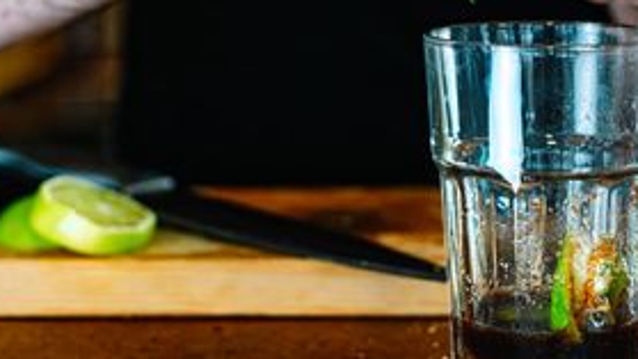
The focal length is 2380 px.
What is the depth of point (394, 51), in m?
1.32
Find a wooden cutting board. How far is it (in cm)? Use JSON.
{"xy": [222, 270], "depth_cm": 95.2}
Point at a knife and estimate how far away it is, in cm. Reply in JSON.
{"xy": [206, 213], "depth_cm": 99.7}
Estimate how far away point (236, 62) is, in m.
1.33
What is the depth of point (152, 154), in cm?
136.2
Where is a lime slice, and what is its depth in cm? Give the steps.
Location: (90, 218)
Edges: (35, 202), (152, 234)
Size in the image = √((152 - 35)² + (234 - 202)²) = 121 px
Real size ≈ 4.9 cm
Distance from the camera = focal length · real size / size in the image = 2380 · 4.9 / 121 = 96.4 cm
